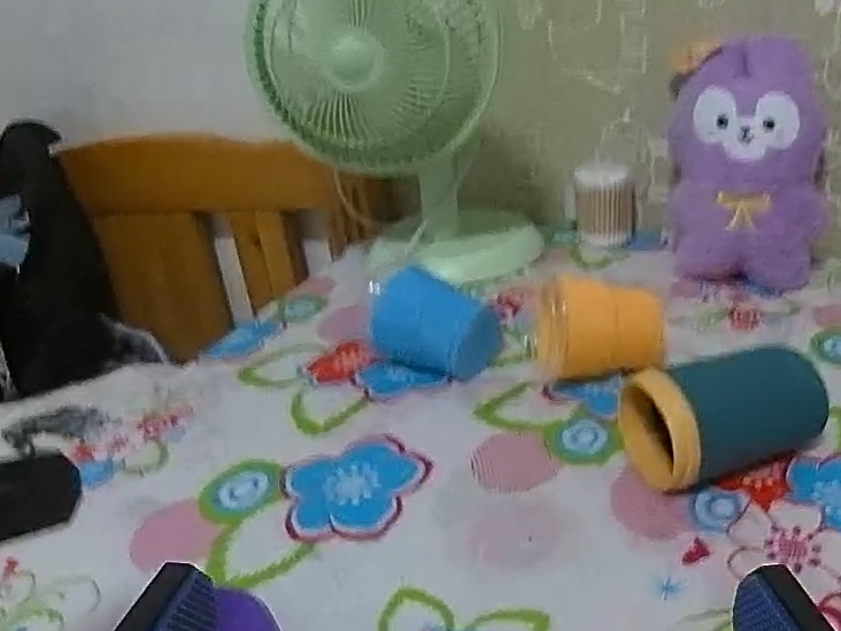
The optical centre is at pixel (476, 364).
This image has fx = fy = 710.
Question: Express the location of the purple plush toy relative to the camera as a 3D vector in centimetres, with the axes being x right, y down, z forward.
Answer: [23.0, -21.6, 53.0]

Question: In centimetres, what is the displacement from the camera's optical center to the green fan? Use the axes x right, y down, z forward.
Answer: [-7.6, -26.8, 48.5]

